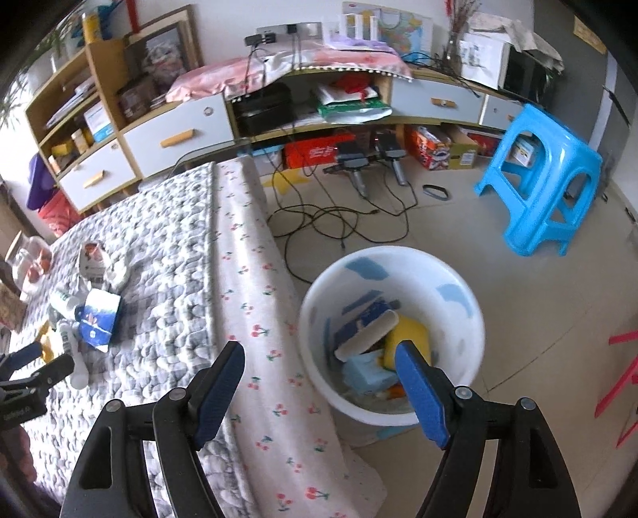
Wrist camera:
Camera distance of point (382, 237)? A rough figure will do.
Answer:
About 68 centimetres
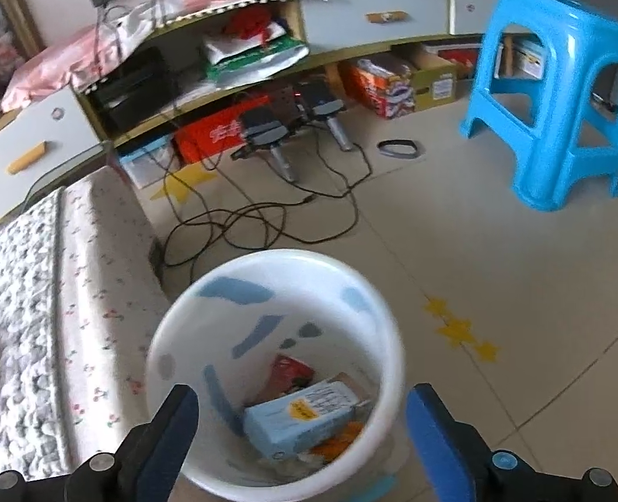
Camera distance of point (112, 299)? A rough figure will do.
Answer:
About 28 centimetres
